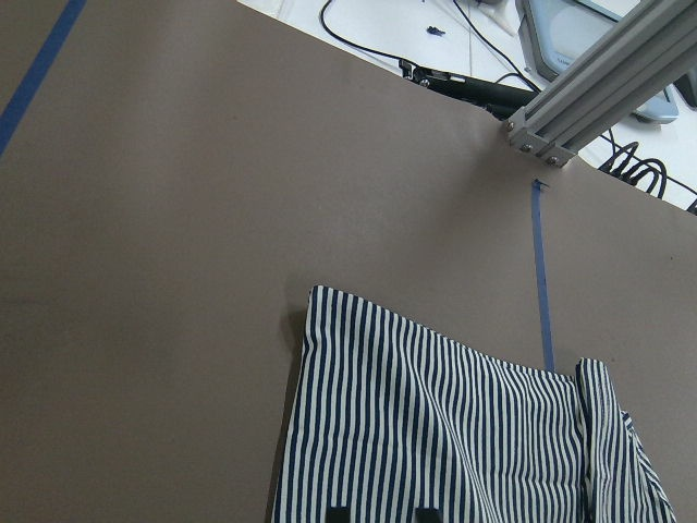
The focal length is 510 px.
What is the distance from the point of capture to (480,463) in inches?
13.11

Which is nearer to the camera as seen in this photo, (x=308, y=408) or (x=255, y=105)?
(x=308, y=408)

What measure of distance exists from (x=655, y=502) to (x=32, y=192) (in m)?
0.470

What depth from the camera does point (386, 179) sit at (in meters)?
0.402

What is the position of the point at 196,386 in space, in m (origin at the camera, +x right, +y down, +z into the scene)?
(-0.084, 0.067, 0.278)

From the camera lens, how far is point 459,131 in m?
0.463

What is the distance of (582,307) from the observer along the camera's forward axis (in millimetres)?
440

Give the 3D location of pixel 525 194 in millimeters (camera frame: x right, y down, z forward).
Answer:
(163, -65, 469)

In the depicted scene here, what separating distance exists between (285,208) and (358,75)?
16.0cm

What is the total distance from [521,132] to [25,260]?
405 mm

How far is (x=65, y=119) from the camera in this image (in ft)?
1.011

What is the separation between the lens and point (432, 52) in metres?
0.677

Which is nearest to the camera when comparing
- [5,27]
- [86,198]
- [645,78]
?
[86,198]

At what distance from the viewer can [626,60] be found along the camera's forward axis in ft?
1.282

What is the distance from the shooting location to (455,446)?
0.322 m

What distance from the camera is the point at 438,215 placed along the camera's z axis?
411mm

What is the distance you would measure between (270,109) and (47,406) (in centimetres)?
24.6

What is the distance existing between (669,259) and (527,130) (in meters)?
0.218

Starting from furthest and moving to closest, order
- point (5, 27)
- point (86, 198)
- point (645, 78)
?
point (645, 78) > point (5, 27) > point (86, 198)

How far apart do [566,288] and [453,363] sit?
0.154 meters

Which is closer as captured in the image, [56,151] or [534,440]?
[56,151]

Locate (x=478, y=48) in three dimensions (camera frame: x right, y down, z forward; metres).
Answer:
(0.186, -0.310, 0.726)

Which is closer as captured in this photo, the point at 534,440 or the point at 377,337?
the point at 377,337
